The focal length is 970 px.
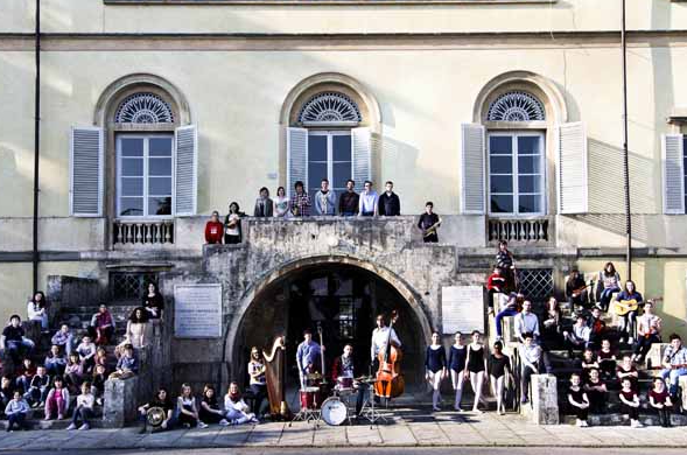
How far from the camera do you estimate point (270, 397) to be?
18.6 metres

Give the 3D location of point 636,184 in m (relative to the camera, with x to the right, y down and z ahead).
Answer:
(7.08, -1.03, 23.69)

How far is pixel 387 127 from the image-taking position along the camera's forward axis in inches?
937

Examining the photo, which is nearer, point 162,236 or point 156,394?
point 156,394

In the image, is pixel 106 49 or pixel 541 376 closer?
pixel 541 376

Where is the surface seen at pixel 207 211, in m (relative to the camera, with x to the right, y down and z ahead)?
(-3.32, -0.38, 23.56)

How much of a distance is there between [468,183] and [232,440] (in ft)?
32.3

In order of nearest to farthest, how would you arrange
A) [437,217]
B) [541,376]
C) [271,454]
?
1. [271,454]
2. [541,376]
3. [437,217]

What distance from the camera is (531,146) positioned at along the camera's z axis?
24.3m

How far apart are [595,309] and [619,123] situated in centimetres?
509

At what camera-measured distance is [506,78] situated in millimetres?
23974

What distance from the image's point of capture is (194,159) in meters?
23.5

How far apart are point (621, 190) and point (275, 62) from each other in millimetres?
8953

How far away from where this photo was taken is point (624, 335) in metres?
20.7

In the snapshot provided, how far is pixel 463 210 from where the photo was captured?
23582 mm

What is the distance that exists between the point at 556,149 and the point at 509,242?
252 cm

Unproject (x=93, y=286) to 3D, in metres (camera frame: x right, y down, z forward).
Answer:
(-5.92, 1.40, 22.91)

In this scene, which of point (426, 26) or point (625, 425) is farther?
point (426, 26)

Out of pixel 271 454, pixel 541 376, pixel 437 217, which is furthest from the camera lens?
pixel 437 217

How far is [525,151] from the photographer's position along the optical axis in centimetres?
2426

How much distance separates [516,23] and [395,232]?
6.75 meters

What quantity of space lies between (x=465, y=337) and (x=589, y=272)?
428cm

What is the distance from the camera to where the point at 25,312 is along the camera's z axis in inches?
907
